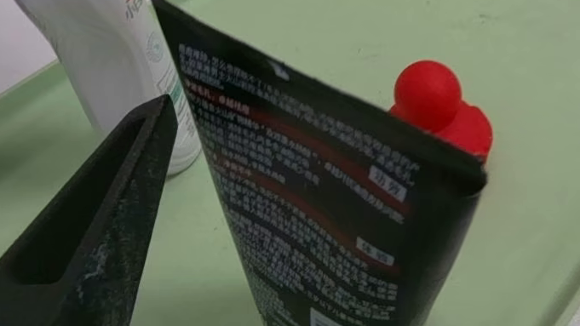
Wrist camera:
distance the tube near x=302, y=187 and the spot at x=114, y=185
Answer: 3.6 cm
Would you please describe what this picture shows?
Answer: A black tube with printed text stands in front of a red object with a rounded knob on a pale green surface, with a white container and a dark gripper finger to the left.
Which is at a greater distance from the camera, the tube near x=302, y=187 or the spot at x=468, y=314?
Answer: the spot at x=468, y=314
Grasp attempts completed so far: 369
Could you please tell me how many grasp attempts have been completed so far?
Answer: 369 grasp attempts
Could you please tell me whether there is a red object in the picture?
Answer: Yes, there is a red object in the picture.
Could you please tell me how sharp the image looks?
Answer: Slightly blurry and soft
what is distance of the spot at x=570, y=214 to the camera
Answer: 20.7 cm
